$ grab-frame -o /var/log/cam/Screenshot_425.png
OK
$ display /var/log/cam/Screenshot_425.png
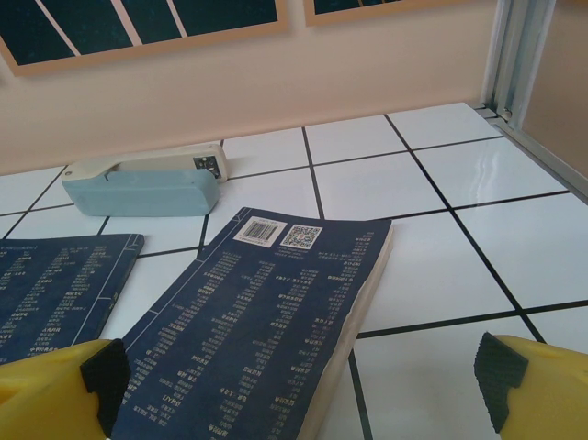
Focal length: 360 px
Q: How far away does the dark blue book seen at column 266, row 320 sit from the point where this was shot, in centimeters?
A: 21.4
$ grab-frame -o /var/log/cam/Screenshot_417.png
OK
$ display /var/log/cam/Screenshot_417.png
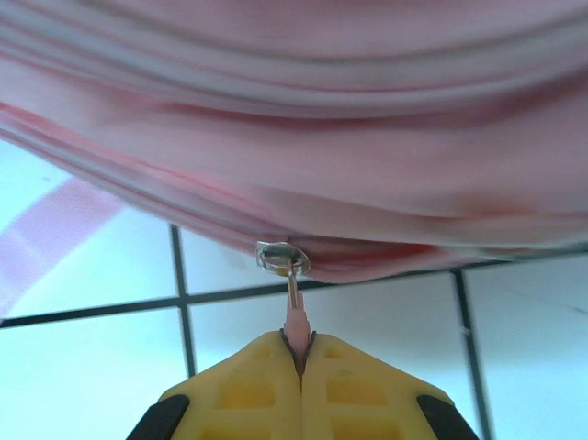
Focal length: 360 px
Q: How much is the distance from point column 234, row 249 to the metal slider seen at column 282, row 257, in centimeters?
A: 2.3
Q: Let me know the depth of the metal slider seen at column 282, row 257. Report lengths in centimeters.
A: 12.0
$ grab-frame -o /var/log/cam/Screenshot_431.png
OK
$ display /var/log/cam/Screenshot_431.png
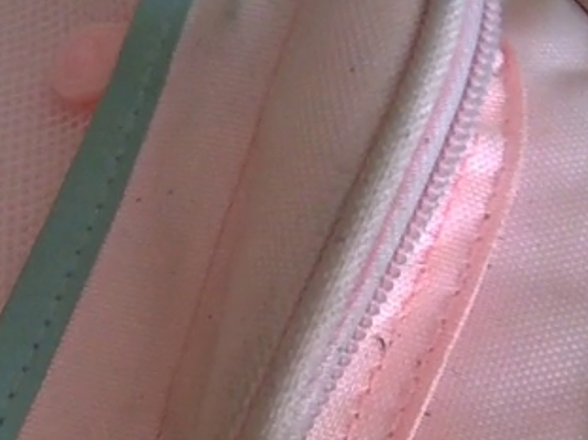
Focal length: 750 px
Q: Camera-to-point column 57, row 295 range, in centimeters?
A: 10.0
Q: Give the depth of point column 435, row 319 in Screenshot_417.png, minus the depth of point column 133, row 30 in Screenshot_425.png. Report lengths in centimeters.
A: -28.2
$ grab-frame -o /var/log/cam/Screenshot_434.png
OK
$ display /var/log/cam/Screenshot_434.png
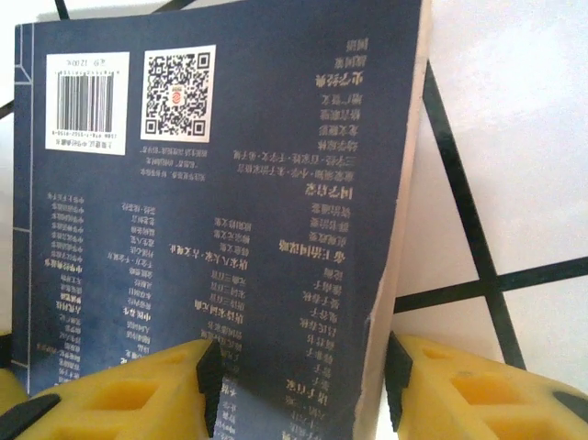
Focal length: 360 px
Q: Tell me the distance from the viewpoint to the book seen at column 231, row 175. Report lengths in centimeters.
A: 9.3
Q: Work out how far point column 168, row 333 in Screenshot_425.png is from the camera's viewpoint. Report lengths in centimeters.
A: 21.8
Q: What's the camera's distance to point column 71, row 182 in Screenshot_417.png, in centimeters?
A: 14.7
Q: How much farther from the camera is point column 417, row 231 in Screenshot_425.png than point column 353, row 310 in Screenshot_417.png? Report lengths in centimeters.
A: 14.3
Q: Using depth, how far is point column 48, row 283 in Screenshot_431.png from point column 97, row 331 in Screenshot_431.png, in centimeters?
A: 1.0
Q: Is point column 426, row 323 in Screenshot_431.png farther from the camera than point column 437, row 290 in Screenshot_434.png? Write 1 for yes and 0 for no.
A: 1
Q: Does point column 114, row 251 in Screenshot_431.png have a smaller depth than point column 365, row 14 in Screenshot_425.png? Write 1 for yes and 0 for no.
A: 1
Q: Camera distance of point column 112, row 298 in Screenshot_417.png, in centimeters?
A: 14.2
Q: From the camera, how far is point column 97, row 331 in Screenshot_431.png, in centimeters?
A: 9.9
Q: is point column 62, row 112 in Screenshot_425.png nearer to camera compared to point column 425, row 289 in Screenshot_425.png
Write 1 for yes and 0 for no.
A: 0
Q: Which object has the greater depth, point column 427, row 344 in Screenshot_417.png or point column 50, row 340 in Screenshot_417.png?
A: point column 50, row 340 in Screenshot_417.png
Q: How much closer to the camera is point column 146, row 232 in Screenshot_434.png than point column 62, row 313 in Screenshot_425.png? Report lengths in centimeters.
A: 13.3
